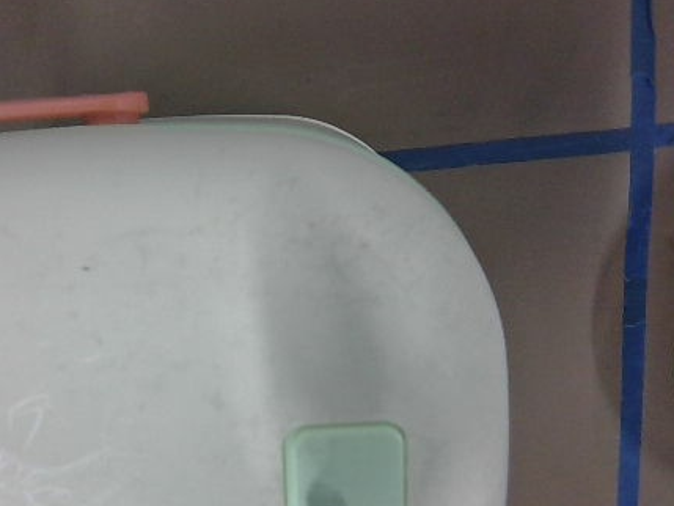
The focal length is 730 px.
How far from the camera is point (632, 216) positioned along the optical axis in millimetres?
331

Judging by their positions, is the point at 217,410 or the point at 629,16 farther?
the point at 629,16

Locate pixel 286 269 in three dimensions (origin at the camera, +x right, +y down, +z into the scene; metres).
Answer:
(-0.010, 0.003, 0.144)

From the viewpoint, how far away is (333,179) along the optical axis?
0.149 m

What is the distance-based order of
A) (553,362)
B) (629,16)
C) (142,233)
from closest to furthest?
(142,233), (629,16), (553,362)

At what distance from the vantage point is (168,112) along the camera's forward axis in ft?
1.039

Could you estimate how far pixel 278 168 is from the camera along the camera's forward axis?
0.148 metres

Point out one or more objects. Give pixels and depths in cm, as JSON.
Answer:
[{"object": "button", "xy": [344, 481], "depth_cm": 15.3}]

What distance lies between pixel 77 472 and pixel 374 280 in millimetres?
74

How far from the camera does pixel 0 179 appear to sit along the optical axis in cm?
14.4

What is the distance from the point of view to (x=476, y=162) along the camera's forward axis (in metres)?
0.325

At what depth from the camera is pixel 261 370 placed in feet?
0.480

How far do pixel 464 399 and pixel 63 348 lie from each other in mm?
84

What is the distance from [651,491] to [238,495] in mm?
283

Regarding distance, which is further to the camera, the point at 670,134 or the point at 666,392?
the point at 666,392

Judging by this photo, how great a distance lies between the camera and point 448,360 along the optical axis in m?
0.152

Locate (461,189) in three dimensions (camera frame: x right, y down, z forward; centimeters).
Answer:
(5.4, -2.8, 32.7)

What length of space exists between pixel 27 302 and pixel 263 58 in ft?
0.645
